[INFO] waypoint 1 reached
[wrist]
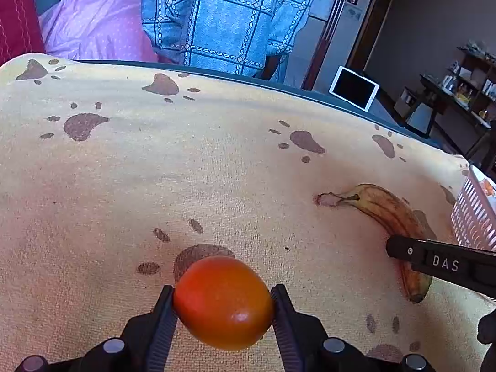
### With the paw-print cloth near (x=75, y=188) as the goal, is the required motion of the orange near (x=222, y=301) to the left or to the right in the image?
left

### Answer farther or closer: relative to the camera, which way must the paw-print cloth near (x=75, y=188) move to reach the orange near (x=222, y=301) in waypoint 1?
closer

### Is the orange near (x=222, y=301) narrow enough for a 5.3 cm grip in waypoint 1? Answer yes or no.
yes

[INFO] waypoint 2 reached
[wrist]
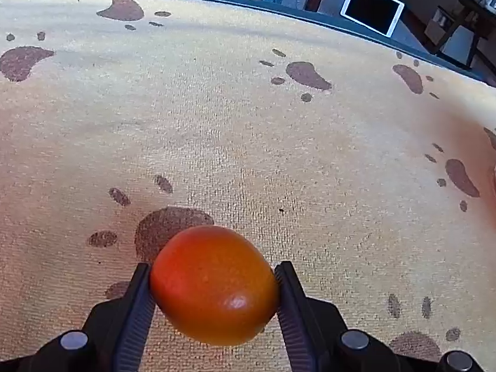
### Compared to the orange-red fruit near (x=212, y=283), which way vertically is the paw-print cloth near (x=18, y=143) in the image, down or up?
up

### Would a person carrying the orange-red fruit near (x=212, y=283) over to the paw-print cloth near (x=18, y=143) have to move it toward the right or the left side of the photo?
left

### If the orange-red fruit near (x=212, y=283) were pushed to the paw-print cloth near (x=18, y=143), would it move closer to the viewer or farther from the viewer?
farther

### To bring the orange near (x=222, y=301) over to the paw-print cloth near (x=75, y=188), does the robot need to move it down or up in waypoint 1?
up

